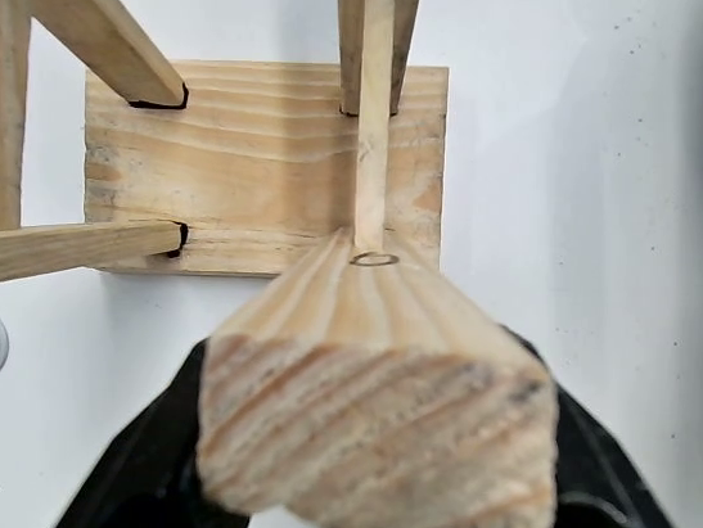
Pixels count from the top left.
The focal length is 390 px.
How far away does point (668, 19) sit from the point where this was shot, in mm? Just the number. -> 270
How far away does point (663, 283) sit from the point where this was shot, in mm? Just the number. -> 272
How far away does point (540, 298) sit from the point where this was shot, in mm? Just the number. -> 273
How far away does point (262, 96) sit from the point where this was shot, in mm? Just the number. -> 237
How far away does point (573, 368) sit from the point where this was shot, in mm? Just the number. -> 272
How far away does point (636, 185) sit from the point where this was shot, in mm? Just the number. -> 272
